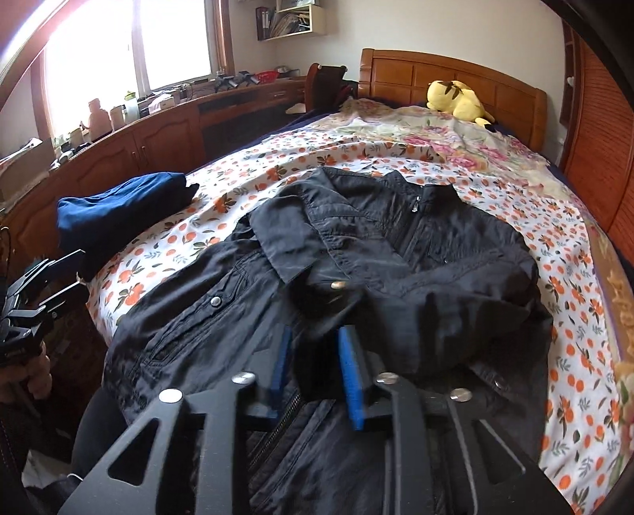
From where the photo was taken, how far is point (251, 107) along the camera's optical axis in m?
1.327

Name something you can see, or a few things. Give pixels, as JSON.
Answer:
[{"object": "sleeve cuff", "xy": [325, 297]}]

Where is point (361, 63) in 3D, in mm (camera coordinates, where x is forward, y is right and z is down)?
(1339, 352, -1522)

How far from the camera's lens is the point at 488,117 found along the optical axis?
3.409 ft

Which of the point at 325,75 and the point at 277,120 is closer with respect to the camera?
the point at 325,75

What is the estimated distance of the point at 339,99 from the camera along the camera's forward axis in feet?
4.470

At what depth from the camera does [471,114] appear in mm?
1025

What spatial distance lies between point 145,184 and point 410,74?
1725mm

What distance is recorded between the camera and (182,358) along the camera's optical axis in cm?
25.3

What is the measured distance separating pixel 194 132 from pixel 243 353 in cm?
132.5

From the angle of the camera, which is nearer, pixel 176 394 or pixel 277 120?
pixel 176 394

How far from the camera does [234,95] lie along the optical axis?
1.173 meters

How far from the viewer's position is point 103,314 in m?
0.291

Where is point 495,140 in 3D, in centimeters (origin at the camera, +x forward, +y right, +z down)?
(90.8, 95.3, -67.9)

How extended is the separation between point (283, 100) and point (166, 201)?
145.6 centimetres

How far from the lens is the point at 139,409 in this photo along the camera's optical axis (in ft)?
0.669

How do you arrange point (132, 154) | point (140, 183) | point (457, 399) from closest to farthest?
point (457, 399), point (140, 183), point (132, 154)

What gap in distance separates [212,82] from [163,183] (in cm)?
135.5
